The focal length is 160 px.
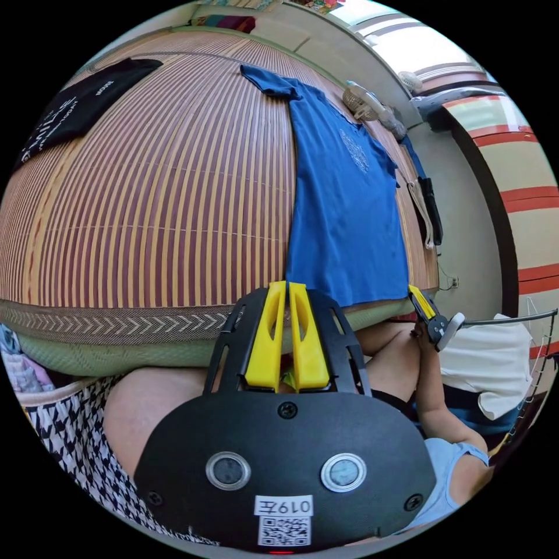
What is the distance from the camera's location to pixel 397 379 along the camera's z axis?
0.498 m

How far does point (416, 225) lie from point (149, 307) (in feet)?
4.224

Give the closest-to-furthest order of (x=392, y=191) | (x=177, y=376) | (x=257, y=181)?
(x=177, y=376)
(x=257, y=181)
(x=392, y=191)

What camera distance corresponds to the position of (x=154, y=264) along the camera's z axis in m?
0.160

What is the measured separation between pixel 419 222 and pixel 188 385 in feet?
4.695

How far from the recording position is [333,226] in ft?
1.029

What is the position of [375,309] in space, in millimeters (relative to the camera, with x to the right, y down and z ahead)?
(286, 77, 451)

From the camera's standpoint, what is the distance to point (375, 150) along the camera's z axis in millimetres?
537

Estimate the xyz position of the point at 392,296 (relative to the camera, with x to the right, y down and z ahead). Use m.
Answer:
(0.369, 0.041, 0.475)

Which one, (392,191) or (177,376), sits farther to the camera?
(392,191)

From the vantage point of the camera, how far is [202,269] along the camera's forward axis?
0.641 ft

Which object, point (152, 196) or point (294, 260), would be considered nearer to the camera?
point (152, 196)

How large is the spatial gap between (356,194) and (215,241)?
0.395m

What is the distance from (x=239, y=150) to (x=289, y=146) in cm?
12.2

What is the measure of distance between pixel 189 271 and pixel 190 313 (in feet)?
0.172

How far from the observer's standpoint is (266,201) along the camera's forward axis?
0.246 meters

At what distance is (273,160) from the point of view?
25.4cm

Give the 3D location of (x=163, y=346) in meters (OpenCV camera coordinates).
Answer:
(-0.149, 0.079, 0.166)

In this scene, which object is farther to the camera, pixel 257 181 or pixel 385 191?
pixel 385 191

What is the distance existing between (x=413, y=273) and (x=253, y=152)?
0.831 metres

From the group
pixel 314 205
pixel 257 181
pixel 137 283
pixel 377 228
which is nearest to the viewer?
pixel 137 283

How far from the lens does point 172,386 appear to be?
0.542 ft

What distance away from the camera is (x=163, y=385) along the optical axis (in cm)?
15.9
